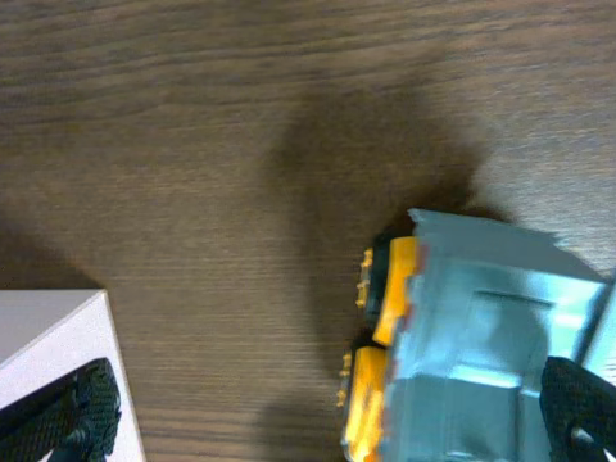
Measured from the camera, the spot at (273, 372) is 0.18 meters away.
In this image, the depth of the spot at (166, 67) is roughly 0.15 meters.
The vector from the spot at (166, 67) to the spot at (312, 326) has a length of 0.11 meters.
Compared with the spot at (53, 388), the spot at (273, 325) is farther from the lens by 0.10 meters.
